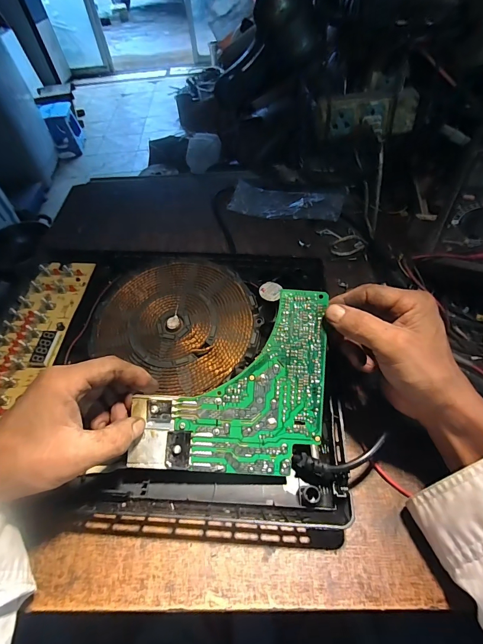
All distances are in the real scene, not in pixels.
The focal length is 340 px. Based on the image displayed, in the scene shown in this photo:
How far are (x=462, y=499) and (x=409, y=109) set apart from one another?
0.49m

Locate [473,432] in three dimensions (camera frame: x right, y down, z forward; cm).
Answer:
(17.0, 8.1, 24.8)

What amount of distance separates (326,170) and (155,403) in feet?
1.66

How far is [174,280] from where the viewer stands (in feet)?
1.31

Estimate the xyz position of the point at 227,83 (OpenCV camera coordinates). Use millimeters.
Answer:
(-72, -1227, 1748)

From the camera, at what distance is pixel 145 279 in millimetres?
405

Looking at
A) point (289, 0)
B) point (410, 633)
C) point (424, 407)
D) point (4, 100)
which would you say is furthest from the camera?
point (4, 100)

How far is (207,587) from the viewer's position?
0.866 ft

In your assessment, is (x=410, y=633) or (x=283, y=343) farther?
(x=410, y=633)

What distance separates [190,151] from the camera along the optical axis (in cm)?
184.6

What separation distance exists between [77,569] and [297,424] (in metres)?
0.21

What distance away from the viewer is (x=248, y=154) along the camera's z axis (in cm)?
195.3

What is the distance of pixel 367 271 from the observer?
1.529 feet

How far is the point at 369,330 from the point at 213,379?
15.5cm

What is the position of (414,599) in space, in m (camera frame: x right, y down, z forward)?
(0.131, 0.210, 0.257)

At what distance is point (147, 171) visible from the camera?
1951 millimetres

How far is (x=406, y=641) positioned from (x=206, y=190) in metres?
1.05

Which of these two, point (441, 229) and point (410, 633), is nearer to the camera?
point (441, 229)

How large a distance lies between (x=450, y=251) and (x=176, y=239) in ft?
1.21

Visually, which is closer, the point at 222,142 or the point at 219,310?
the point at 219,310

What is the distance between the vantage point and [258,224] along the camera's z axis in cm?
53.1

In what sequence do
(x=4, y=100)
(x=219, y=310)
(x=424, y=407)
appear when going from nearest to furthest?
(x=424, y=407), (x=219, y=310), (x=4, y=100)

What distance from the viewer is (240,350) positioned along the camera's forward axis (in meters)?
0.35
